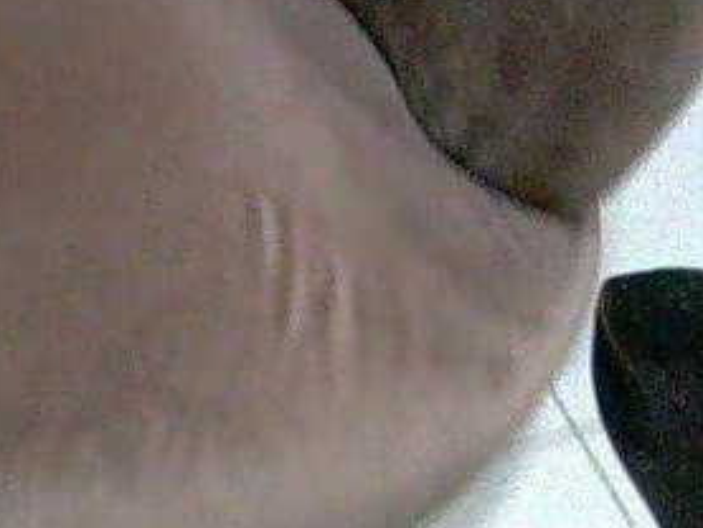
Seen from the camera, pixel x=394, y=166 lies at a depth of 649 millimetres.
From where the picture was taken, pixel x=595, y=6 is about 556 millimetres away.
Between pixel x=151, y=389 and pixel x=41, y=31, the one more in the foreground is pixel x=151, y=389.
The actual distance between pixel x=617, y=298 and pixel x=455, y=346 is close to 481 millimetres.
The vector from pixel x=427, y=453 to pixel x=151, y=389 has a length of 152 millimetres.
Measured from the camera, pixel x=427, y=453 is 558 millimetres away.
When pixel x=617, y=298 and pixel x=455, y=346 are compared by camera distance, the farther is pixel x=455, y=346.
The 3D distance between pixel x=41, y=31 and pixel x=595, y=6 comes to 323 millimetres.
